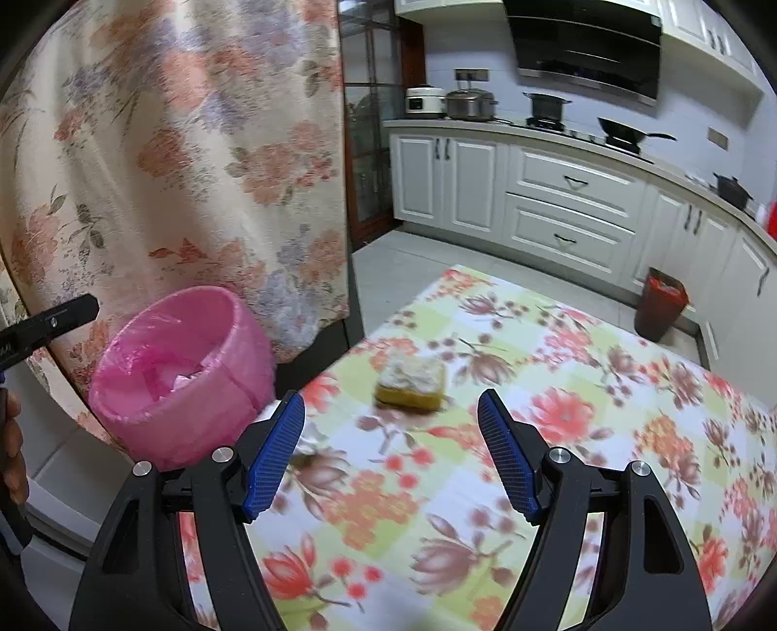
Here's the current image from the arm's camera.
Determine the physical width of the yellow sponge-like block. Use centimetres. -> The yellow sponge-like block: about 6.4 cm.
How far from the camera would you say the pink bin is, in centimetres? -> The pink bin sits about 40.2 cm away.
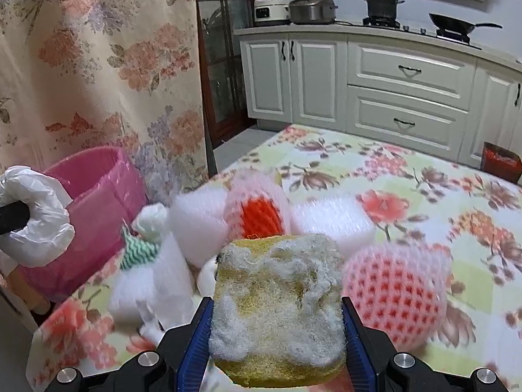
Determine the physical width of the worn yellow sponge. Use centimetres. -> The worn yellow sponge: about 5.0 cm.
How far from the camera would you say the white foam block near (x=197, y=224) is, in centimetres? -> The white foam block near (x=197, y=224) sits about 24.9 cm away.
